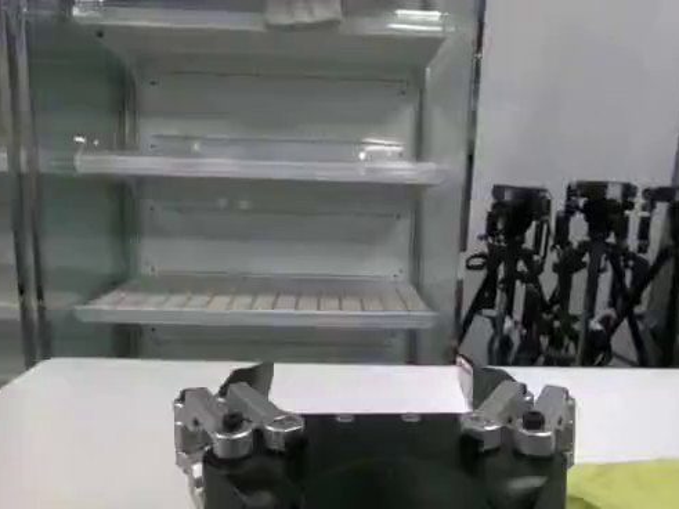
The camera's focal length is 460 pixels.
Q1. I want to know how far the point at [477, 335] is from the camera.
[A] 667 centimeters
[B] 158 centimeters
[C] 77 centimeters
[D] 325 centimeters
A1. B

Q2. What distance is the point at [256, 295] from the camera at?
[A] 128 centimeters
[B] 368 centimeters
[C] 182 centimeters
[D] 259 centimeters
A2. A

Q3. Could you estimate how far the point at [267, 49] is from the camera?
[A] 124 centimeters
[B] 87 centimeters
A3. A

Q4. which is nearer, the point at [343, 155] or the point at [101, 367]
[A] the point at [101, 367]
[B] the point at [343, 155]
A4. A

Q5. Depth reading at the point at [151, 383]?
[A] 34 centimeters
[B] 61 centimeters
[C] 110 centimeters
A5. B

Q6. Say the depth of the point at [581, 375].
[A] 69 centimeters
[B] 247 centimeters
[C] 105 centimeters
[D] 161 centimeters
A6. A

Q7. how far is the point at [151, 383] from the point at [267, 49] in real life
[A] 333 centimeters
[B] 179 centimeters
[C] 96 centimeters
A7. C

